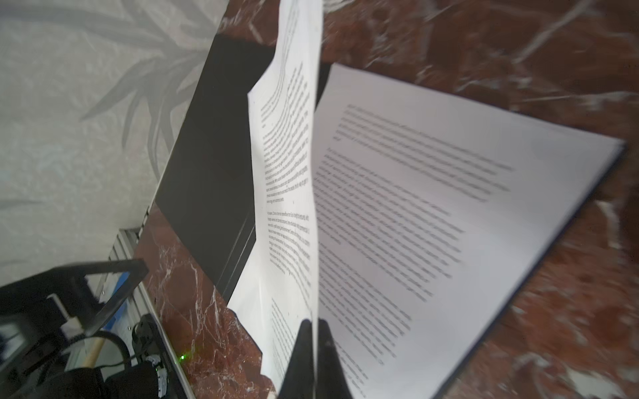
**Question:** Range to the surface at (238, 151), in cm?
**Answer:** 31.8 cm from the camera.

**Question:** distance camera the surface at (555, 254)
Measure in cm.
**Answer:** Somewhere near 14.5 cm.

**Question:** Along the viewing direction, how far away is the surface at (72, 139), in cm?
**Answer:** I'd estimate 39.0 cm.

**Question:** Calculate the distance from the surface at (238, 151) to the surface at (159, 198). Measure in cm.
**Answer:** 22.1 cm

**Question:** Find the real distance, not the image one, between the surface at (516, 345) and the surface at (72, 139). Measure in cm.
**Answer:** Somewhere around 63.4 cm.

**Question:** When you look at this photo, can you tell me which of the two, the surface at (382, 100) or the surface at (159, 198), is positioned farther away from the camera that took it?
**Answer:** The surface at (159, 198) is the farther one.

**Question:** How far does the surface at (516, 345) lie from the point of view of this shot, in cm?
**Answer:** 15.1 cm or so.

